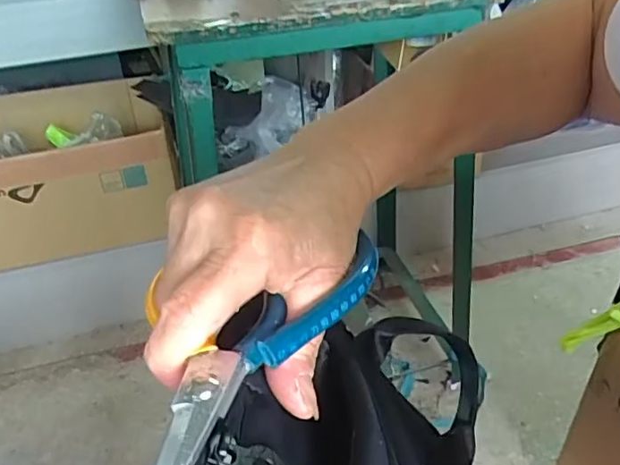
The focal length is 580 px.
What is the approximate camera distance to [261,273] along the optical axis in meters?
0.206

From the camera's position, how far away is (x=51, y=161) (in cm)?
110.9

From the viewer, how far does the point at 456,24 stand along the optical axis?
2.600ft

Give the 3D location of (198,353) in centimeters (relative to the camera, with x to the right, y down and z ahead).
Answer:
(-4.0, 4.3, 20.8)

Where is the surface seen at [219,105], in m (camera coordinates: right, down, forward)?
(-0.195, -0.275, 1.256)

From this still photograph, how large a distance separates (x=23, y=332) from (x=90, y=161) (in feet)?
1.552

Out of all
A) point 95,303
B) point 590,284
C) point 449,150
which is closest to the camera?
point 449,150

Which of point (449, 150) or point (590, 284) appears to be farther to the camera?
point (590, 284)

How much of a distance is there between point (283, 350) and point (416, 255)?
4.625ft

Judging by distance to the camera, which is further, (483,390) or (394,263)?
(394,263)

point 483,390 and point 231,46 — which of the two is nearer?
point 231,46

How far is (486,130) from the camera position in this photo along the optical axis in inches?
12.16

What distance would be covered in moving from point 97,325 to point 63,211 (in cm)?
31.3

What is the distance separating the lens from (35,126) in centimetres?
139.4

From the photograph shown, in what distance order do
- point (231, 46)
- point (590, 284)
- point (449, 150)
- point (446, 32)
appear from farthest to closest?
1. point (590, 284)
2. point (446, 32)
3. point (231, 46)
4. point (449, 150)

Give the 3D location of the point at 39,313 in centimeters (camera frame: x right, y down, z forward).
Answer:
(-60.9, 18.2, 129.9)

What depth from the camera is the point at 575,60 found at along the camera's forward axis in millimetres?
310

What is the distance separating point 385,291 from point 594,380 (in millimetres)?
677

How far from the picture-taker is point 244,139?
1272 mm

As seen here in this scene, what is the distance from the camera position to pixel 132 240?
1.262 m

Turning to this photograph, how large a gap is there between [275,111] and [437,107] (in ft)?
3.348

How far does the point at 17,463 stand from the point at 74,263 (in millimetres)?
407

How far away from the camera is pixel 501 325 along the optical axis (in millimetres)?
1348
